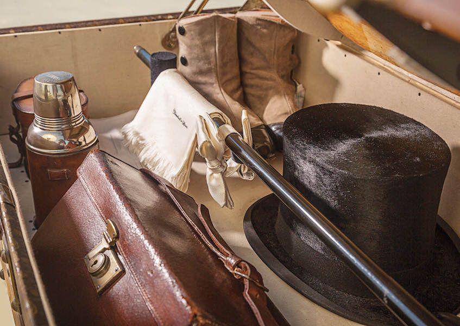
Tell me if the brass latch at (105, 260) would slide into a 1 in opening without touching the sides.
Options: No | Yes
No
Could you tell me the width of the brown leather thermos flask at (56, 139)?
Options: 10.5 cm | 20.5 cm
10.5 cm
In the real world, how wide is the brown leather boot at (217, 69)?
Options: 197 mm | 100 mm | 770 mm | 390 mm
100 mm
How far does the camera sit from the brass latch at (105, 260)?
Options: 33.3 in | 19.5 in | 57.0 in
33.3 in
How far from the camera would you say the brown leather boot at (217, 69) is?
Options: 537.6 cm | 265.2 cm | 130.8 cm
130.8 cm
